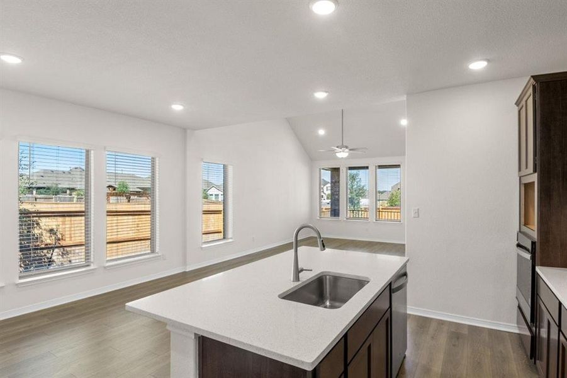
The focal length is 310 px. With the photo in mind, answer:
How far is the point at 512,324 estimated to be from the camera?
3.16m

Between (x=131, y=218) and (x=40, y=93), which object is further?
(x=131, y=218)

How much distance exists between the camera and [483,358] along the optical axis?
263 cm

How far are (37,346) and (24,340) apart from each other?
242 millimetres

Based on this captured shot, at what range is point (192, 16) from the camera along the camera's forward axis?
2.04 m

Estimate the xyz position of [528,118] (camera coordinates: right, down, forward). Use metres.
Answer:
(2.09, -0.60, 2.63)

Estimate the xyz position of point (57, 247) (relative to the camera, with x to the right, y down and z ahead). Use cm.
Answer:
(-294, 77, 402)

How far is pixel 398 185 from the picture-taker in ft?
29.3

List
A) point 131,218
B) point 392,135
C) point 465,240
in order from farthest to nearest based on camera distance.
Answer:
point 392,135, point 131,218, point 465,240

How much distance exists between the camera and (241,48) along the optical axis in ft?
8.24

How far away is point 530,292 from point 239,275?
233 cm

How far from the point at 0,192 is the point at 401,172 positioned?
333 inches

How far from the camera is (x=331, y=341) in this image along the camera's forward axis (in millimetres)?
1170

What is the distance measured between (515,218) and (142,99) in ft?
14.5

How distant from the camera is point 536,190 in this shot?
2.37m

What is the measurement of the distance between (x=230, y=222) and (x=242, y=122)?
248cm

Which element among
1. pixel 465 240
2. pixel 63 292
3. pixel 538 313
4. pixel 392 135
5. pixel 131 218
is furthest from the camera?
pixel 392 135

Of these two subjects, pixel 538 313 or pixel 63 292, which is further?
pixel 63 292

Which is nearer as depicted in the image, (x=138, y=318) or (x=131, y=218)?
(x=138, y=318)

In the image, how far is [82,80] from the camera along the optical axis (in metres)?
3.23

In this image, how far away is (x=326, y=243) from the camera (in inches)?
336

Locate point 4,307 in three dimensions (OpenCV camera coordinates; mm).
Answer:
(-3141, 1337, 3477)

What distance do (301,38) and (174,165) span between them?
152 inches
